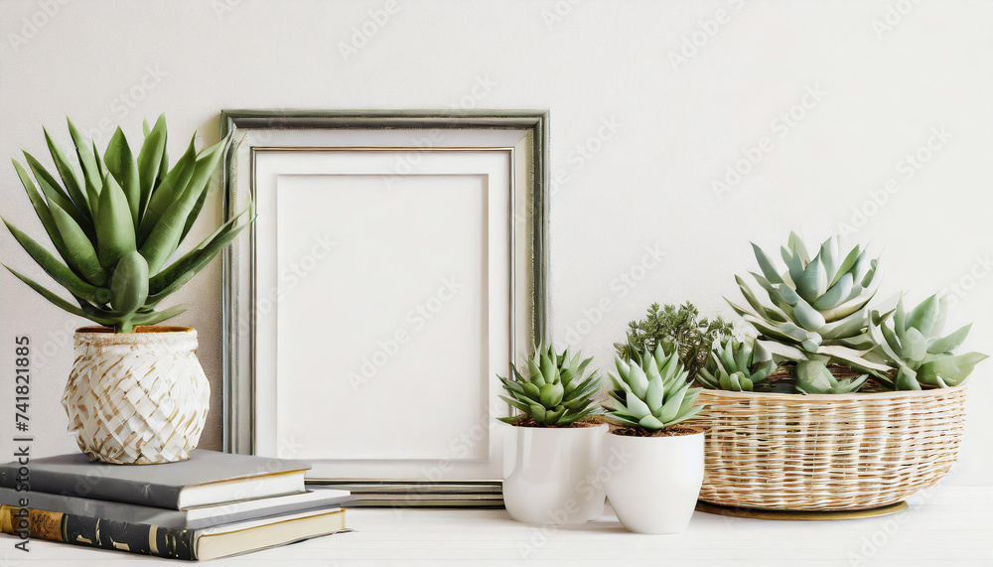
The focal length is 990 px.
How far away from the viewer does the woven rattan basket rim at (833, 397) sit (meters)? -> Approx. 0.922 meters
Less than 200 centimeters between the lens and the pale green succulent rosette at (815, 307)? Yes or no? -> Yes
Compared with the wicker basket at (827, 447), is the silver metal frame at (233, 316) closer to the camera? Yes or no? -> No
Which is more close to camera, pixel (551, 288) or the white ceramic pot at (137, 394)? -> The white ceramic pot at (137, 394)
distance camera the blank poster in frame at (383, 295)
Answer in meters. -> Approx. 1.082 meters
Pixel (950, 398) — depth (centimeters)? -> Approx. 95.9 centimeters
